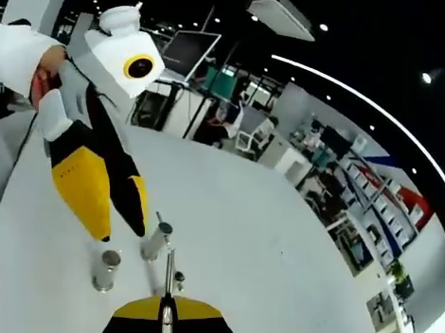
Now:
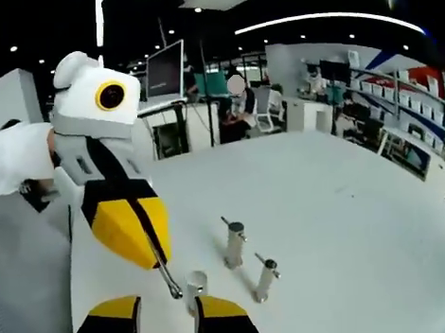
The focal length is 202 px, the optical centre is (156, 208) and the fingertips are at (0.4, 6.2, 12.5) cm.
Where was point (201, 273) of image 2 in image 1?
[117, 255]
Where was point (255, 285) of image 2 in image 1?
[158, 285]
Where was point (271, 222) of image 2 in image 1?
[198, 236]
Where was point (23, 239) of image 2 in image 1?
out of view
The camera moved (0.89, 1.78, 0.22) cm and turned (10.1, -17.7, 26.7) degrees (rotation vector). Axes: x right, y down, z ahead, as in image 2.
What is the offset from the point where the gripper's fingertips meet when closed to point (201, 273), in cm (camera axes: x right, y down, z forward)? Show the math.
In image 1: (117, 255)
Lens distortion: small
Corrected for the turn = (117, 255) rotated by (-10.1, 17.7, -26.7) degrees = (213, 293)
Disparity in y = 293 - 273 = 20 px
Pixels from centre = 293 - 208 = 85 px
Depth = (focal length × move down - pixels from centre × move ahead) / disparity = (202 × 1.78 - 85 × 0.22) / 20 = (359.56 - 18.7) / 20 = 340.86 / 20 = 17.0 cm
Right of the camera ≈ 4.0 cm
Down from the camera ≈ 5.8 cm
From the fingertips = (right, down, depth) - fingertips = (4.0, 5.8, 17.0) - (0.4, 6.2, 12.5) = (3.6, -0.4, 4.5) cm
Is that point where the fingertips would close? no
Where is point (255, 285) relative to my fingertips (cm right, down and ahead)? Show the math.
In image 1: (158, 285)
Lens distortion: too large to triangulate
Estimated depth ≈ 21.5 cm
Right of the camera ≈ 12.2 cm
Down from the camera ≈ 9.5 cm
From the fingertips = (right, down, depth) - fingertips = (12.2, 9.5, 21.5) - (0.4, 6.2, 12.5) = (11.8, 3.3, 9.0) cm
Is that point where the fingertips would close? no
